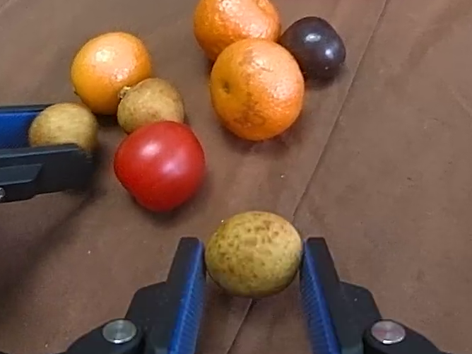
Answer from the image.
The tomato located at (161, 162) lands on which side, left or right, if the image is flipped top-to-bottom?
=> left
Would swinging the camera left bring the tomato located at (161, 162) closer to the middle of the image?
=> yes
